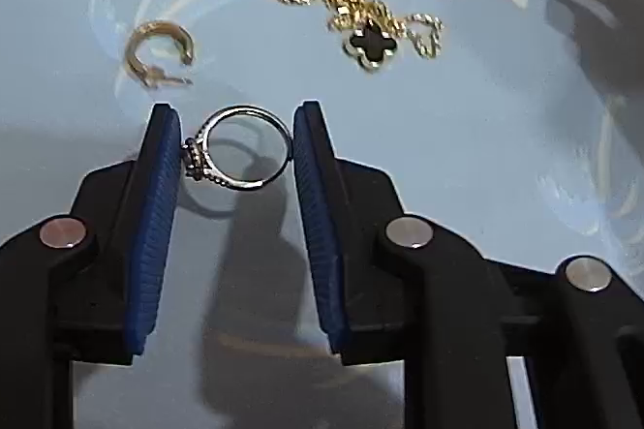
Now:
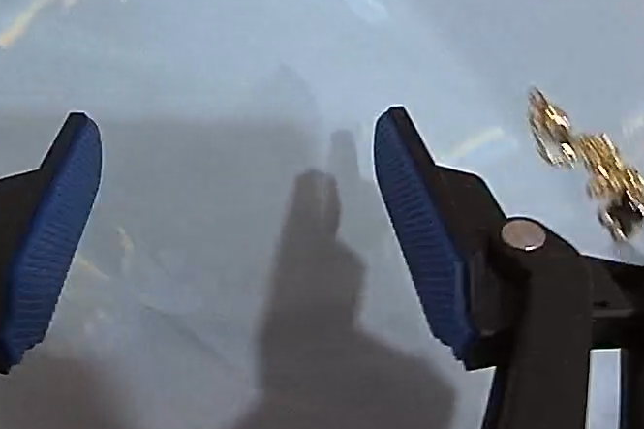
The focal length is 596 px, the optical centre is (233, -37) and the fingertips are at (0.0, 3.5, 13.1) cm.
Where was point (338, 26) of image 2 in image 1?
out of view
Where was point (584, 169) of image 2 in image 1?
[322, 7]
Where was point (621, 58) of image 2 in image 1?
out of view
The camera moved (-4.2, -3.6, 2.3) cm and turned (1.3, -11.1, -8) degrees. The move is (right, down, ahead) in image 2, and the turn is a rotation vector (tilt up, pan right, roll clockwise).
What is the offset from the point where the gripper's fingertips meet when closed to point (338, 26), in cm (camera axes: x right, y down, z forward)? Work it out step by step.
Match in image 1: out of view, so can't triangulate
Depth by eye ≈ 17.1 cm
Right of the camera = (x - centre x) × depth / focal length = (338 - 233) × 17.1 / 596 = 3.0 cm
Down from the camera = (y - centre y) × depth / focal length = (26 - (-37)) × 17.1 / 596 = 1.8 cm
Offset = (right, down, depth) - fingertips = (3.0, 1.8, 17.1) - (0.0, 3.5, 13.1) = (3.0, -1.7, 4.0) cm
Would the fingertips close on that exact spot? no
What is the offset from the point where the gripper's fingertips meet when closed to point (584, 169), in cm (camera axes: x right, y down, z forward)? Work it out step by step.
Match in image 1: (322, 7)
Lens distortion: too large to triangulate
Depth by eye ≈ 13.8 cm
Right of the camera ≈ 9.8 cm
Down from the camera ≈ 5.7 cm
Offset = (right, down, depth) - fingertips = (9.8, 5.7, 13.8) - (0.0, 3.5, 13.1) = (9.8, 2.2, 0.7) cm
Would the fingertips close on that exact spot? no
